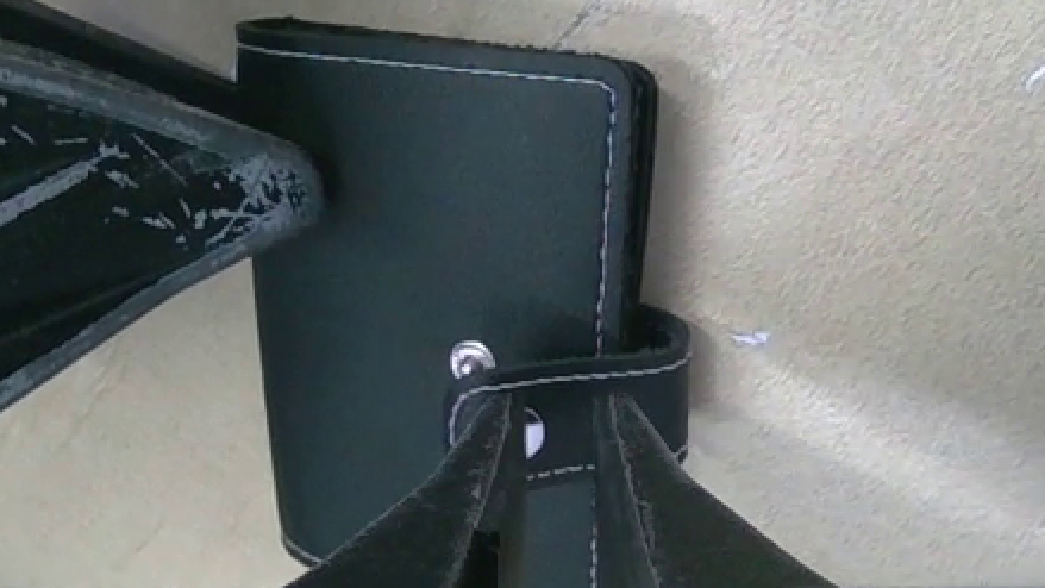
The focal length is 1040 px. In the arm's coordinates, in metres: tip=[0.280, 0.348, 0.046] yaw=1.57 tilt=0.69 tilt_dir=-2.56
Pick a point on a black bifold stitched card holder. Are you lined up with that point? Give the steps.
Black bifold stitched card holder: pixel (477, 141)
Going straight down, the gripper lands at: (600, 374)
Error right in the picture ≈ -0.020 m
Error up in the picture ≈ 0.036 m
Picture right, in the arm's axes = (cos(yaw), sin(yaw)) = (cos(1.57), sin(1.57)) = (0.001, 1.000)
Picture up, in the arm's axes = (-sin(yaw), cos(yaw)) = (-1.000, 0.001)
Move = error right × picture right + error up × picture up = -0.020 × (0.001, 1.000) + 0.036 × (-1.000, 0.001) = (-0.036, -0.020) m
New position = tip + move = (0.280, 0.348) + (-0.036, -0.020) = (0.244, 0.328) m
Length of the move = √((-0.036)² + (-0.020)²) = 0.041 m
Lined up (within 0.02 m)? 0.041 ≥ 0.02, so no
